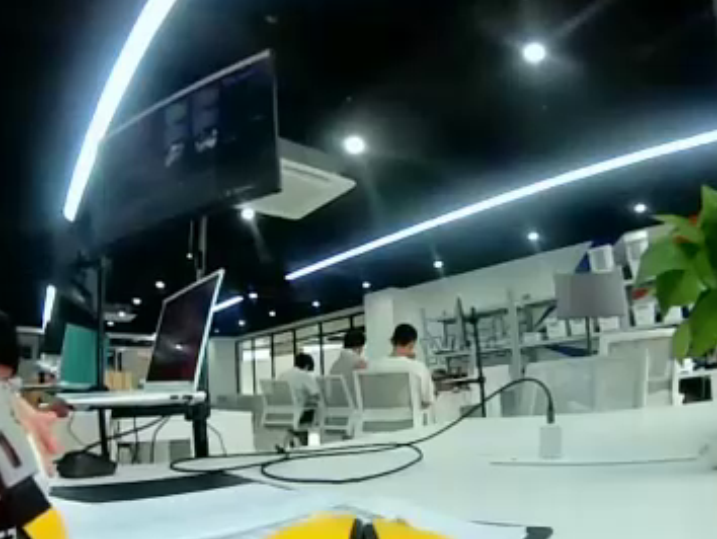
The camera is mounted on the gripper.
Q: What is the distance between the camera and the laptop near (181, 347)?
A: Approximately 84 centimeters
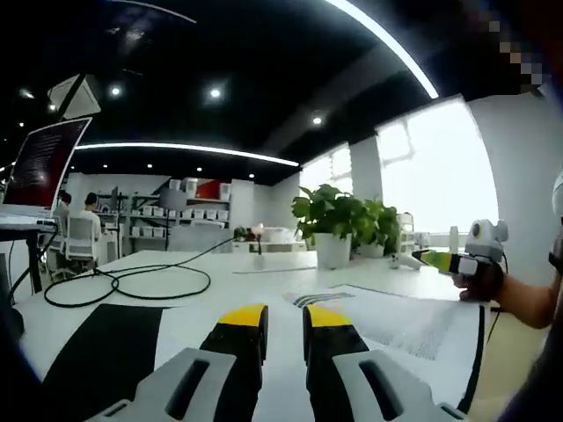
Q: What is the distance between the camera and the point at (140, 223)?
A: Approximately 408 centimeters
